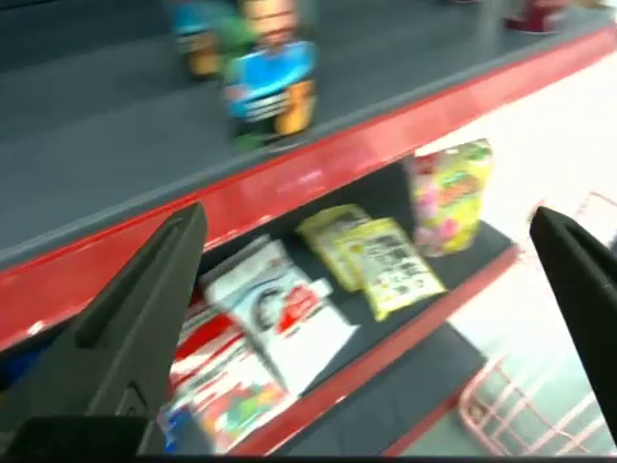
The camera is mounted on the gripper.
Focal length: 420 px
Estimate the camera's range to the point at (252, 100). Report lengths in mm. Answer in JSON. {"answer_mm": 296}
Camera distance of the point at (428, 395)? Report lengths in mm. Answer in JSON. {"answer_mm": 944}
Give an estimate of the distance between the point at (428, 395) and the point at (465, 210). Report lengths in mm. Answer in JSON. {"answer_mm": 466}
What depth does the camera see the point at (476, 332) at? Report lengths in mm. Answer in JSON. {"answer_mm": 1126}
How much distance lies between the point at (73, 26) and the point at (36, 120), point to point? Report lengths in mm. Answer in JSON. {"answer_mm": 143}
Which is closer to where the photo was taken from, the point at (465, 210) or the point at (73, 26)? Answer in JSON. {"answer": "point at (73, 26)"}
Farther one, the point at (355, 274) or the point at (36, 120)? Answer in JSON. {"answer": "point at (355, 274)"}
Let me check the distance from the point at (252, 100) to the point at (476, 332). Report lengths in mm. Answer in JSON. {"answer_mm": 1036}
